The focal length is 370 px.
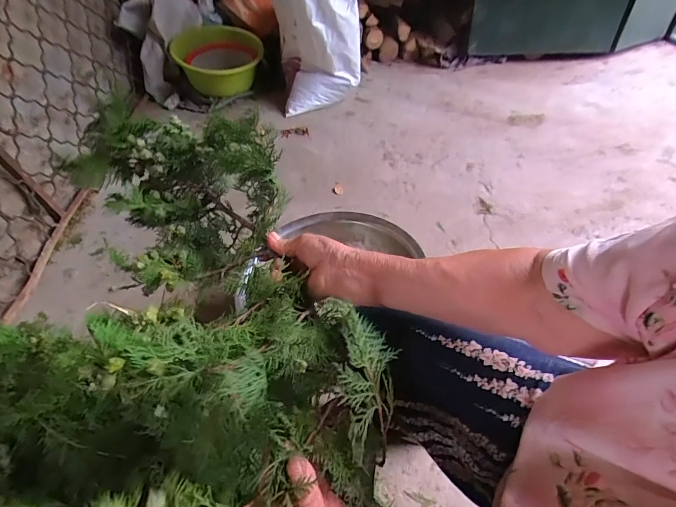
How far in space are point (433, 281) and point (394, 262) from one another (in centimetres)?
4.5

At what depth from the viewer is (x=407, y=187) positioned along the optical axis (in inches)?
51.03

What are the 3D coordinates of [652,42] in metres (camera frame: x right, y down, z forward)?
(1.657, -1.112, 1.944)

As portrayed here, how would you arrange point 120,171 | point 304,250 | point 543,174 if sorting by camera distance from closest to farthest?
point 304,250 → point 120,171 → point 543,174

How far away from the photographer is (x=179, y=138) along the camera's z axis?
1.577 feet

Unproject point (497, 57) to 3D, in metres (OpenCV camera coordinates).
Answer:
(0.877, -1.081, 2.035)

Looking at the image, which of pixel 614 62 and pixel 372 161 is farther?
pixel 614 62

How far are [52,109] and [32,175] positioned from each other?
1.054 ft

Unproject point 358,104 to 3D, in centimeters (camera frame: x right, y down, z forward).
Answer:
(10.2, -72.7, 180.1)

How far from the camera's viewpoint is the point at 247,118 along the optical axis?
456 mm

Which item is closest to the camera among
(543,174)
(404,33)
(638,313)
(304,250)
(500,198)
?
(638,313)

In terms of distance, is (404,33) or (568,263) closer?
(568,263)

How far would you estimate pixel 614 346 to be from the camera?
0.990ft

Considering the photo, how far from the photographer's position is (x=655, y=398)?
0.232 meters

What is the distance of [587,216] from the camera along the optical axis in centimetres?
110.2

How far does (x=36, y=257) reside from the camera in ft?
3.650

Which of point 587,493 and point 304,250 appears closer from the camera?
point 587,493

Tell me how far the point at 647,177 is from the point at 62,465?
1.661 meters

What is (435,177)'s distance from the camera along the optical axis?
1357 mm

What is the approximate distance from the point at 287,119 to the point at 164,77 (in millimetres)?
648

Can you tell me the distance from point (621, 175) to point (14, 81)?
204.8 centimetres

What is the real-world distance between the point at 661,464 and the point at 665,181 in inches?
53.94

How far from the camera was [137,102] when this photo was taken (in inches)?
67.21
